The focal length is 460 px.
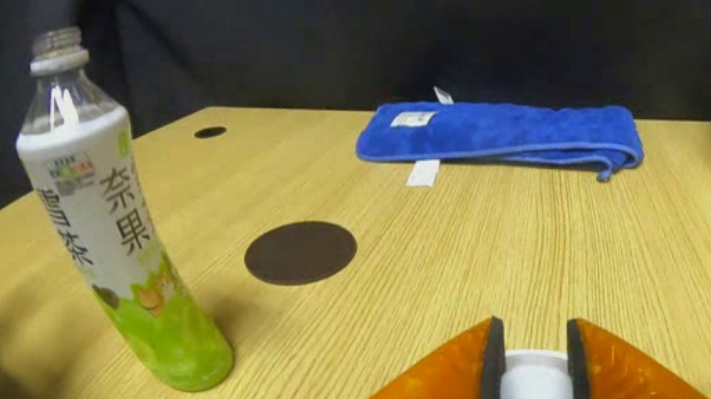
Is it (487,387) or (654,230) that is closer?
(487,387)

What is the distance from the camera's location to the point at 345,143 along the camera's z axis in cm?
63.4

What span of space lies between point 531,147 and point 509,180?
62 millimetres

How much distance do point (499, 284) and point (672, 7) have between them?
509mm

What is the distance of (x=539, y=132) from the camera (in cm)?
49.7

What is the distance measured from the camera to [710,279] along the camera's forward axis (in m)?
0.243

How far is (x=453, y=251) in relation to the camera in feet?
1.156

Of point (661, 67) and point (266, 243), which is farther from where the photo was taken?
point (661, 67)

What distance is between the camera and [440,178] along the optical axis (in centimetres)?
49.0

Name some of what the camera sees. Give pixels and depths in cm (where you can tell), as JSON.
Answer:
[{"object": "dark round coaster", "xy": [301, 251], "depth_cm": 37.6}, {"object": "bottle", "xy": [117, 243]}, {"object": "lid", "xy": [537, 389], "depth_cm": 11.9}, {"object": "folded blue cloth", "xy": [498, 132], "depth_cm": 51.7}]

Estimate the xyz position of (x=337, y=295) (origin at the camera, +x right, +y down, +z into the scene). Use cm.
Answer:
(-1.7, 7.8, 31.9)

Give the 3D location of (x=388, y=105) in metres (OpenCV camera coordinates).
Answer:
(0.049, -0.162, 0.677)

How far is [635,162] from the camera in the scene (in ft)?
1.431

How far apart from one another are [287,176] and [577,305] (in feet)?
1.219

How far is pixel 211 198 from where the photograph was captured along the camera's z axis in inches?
19.53

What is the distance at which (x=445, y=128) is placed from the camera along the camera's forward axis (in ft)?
1.810

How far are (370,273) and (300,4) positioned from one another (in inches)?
22.05

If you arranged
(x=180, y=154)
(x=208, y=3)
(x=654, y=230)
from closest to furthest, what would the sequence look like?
(x=654, y=230), (x=180, y=154), (x=208, y=3)
